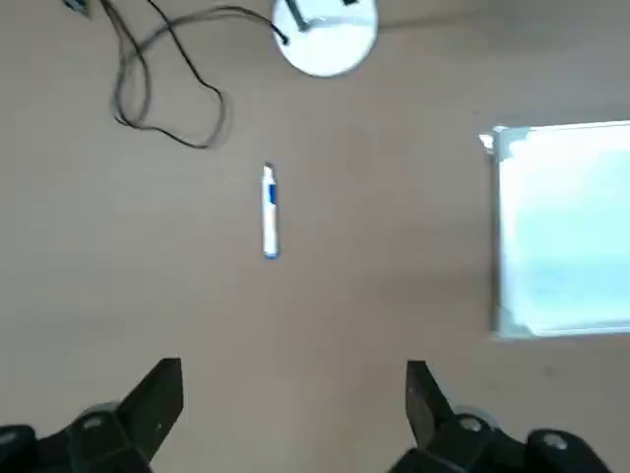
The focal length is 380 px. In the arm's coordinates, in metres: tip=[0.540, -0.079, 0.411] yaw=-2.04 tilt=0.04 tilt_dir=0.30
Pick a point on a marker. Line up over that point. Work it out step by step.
Marker: pixel (270, 222)
Going straight down, the gripper lands at: (322, 248)
Offset right in the image: about -0.076 m
Offset up in the image: about 0.039 m
Image right, in the arm's axes = (cos(yaw), sin(yaw)) = (cos(-2.04), sin(-2.04)) = (-0.452, -0.892)
Image up, in the arm's axes = (-sin(yaw), cos(yaw)) = (0.892, -0.452)
Move = offset right * image right + offset up * image up = -0.076 * (-0.452, -0.892) + 0.039 * (0.892, -0.452) = (0.069, 0.050) m
New position = tip + move = (0.540, -0.079) + (0.069, 0.050) = (0.609, -0.029) m
Distance to move = sqrt(0.069^2 + 0.050^2) = 0.085 m
Lined up already (within 0.02 m)? 0.085 >= 0.02, so no
